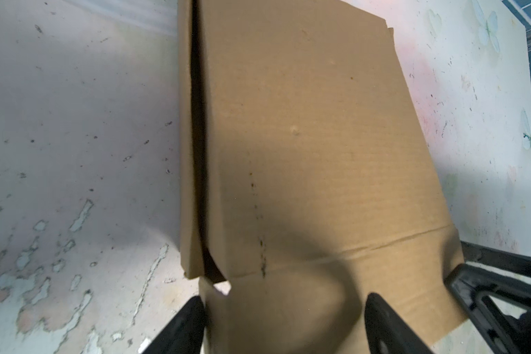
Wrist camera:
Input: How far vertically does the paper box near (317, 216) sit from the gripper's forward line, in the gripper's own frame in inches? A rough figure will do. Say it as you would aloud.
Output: up one inch
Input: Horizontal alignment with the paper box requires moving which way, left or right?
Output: right
